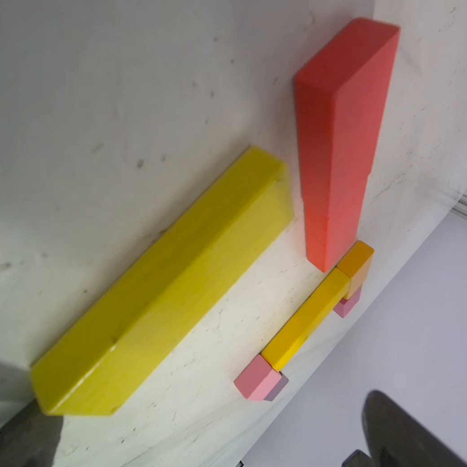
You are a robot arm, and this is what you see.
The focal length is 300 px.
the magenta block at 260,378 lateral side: right
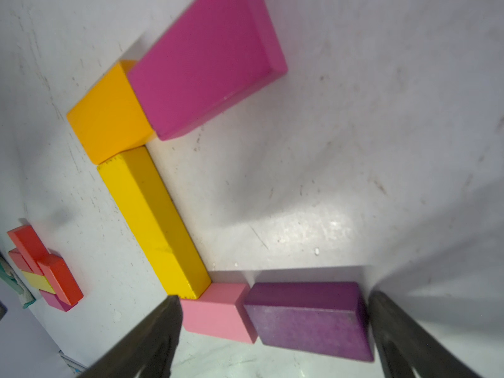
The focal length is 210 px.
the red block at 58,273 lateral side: left
